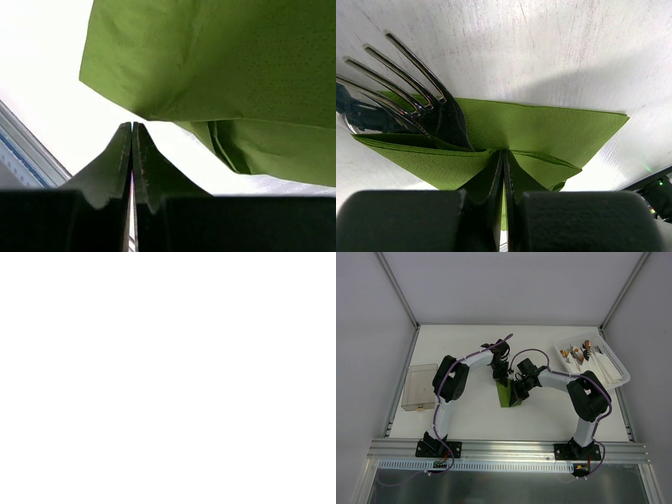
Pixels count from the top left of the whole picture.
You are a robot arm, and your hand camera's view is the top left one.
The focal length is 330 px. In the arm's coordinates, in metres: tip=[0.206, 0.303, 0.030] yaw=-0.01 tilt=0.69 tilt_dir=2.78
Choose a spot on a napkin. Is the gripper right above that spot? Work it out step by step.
Napkin: pixel (244, 11)
Spot straight below the gripper: (135, 120)
Gap right in the picture ≈ 0.035 m
Gap up in the picture ≈ 0.058 m
Picture right, in the arm's axes = (cos(yaw), sin(yaw)) = (cos(-0.01), sin(-0.01)) = (1.000, -0.010)
Picture up, in the arm's axes = (-sin(yaw), cos(yaw)) = (0.010, 1.000)
Move = gap right × picture right + gap up × picture up = 0.035 × (1.000, -0.010) + 0.058 × (0.010, 1.000) = (0.036, 0.058) m
Target = tip + move = (0.206, 0.303) + (0.036, 0.058) = (0.242, 0.361) m
Distance to move = √(0.036² + 0.058²) = 0.068 m
Lined up (within 0.02 m)? 0.068 ≥ 0.02, so no
